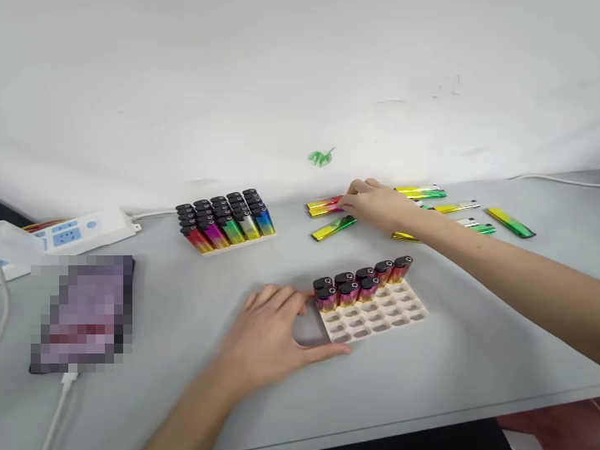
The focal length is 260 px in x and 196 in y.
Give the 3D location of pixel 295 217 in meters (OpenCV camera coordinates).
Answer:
(-0.006, -0.016, 0.452)

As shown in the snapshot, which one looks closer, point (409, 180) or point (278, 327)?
point (278, 327)

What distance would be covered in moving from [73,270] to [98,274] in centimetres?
2.7

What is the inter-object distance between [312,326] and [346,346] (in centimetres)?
5.1

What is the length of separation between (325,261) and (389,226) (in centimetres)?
11.3

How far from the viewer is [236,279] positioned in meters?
0.377

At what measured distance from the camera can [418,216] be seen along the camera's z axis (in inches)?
11.76

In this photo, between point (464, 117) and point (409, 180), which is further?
point (409, 180)

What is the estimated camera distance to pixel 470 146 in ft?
1.337

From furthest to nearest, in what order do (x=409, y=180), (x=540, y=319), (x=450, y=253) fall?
(x=409, y=180), (x=450, y=253), (x=540, y=319)

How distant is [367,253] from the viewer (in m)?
0.377

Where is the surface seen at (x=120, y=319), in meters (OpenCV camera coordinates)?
(-0.210, 0.148, 0.340)

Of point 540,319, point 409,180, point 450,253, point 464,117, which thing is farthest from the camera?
point 409,180

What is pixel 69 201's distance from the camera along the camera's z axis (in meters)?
0.494

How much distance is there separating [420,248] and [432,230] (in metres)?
0.101

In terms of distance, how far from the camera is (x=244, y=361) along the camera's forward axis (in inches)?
9.91

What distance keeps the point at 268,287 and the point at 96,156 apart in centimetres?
41.8

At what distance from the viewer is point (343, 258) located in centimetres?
37.4

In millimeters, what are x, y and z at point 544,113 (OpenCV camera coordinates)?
(381, -230, 372)

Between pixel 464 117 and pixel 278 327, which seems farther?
pixel 464 117

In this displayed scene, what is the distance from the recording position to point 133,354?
342mm

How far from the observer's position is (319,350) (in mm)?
273

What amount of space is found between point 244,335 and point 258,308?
0.120 ft
